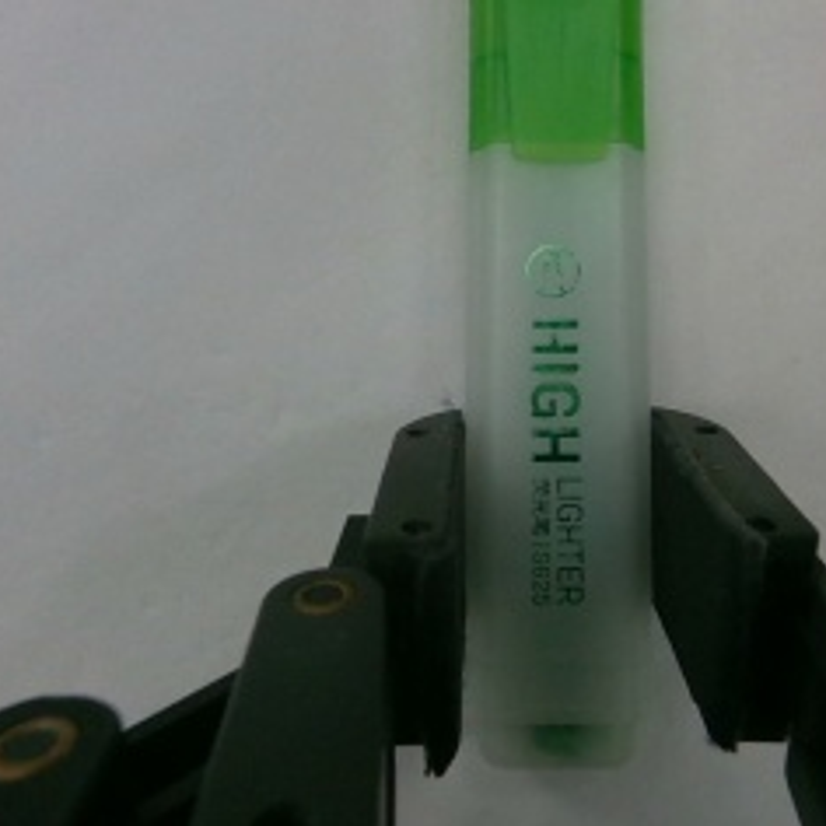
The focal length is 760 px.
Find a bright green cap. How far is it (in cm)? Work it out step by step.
Location: (558, 47)
Opposite edges: (474, 80), (638, 80)
Apparent span = 638 − 474 = 164 px
Real span ≈ 1.9 cm
Distance = focal length × real span ÷ apparent span = 760 × 1.9 ÷ 164 = 8.8 cm
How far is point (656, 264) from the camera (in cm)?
11.4
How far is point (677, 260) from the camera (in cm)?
11.4
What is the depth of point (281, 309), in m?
0.114
